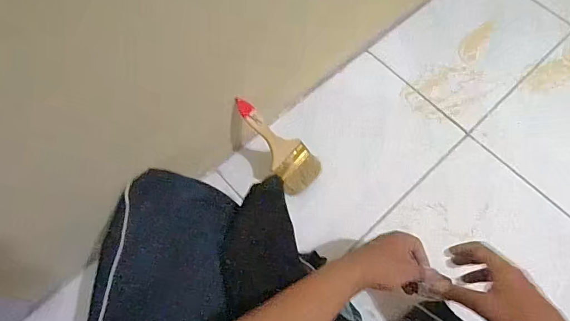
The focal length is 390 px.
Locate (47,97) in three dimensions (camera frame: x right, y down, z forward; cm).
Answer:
(-30.3, -8.0, 49.4)

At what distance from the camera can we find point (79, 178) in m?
0.565

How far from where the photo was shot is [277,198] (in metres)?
0.499

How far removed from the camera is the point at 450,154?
0.701 metres

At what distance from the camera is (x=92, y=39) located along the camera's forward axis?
1.905 ft

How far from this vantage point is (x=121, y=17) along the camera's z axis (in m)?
0.633

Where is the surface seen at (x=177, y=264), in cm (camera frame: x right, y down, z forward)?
(-12.8, 12.4, 46.2)

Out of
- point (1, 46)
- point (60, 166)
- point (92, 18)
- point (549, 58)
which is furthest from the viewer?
point (549, 58)

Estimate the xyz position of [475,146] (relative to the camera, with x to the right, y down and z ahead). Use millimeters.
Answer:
(348, -25, 708)

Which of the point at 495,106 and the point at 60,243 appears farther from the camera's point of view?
the point at 495,106

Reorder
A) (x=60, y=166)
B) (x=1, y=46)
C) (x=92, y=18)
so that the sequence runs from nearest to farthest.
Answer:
(x=1, y=46), (x=60, y=166), (x=92, y=18)

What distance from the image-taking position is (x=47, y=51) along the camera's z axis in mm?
498

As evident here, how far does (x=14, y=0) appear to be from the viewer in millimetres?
450

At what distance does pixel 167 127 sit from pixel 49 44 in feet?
0.862

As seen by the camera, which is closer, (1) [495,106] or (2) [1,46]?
(2) [1,46]

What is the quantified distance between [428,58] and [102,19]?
2.009ft

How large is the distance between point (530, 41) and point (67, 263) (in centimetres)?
95.2

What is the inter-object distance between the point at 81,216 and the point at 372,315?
45.5 centimetres

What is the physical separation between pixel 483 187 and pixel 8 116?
0.698 meters

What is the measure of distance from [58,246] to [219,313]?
254mm

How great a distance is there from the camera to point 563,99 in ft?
2.475

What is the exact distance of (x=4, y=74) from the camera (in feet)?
1.384

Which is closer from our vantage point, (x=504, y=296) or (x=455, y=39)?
(x=504, y=296)
